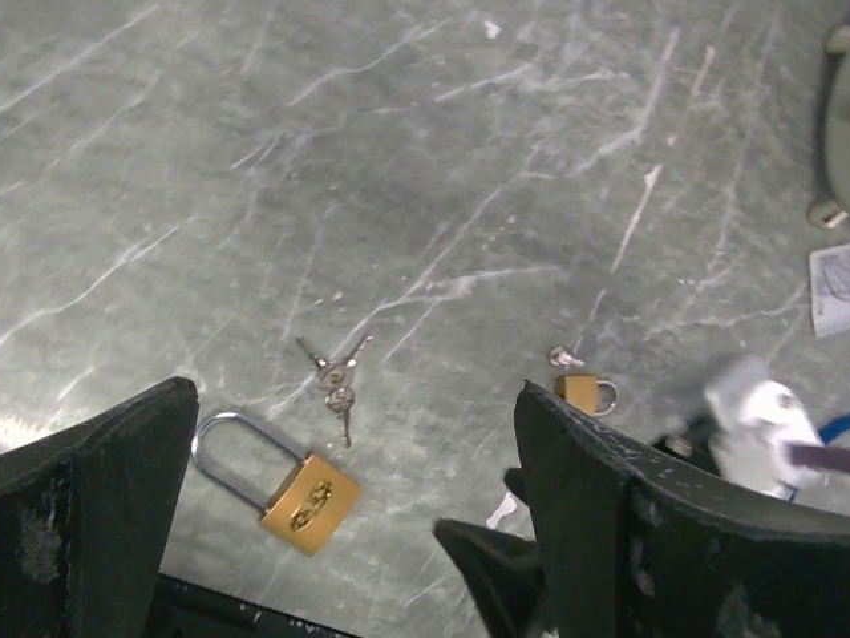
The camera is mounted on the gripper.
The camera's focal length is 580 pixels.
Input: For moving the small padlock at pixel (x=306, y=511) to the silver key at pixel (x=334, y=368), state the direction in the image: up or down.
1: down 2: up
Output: 2: up
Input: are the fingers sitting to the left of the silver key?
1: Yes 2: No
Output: 2: No
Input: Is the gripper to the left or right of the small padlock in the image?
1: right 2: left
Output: 1: right
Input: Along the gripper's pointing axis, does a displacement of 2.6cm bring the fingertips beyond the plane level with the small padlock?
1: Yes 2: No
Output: 2: No
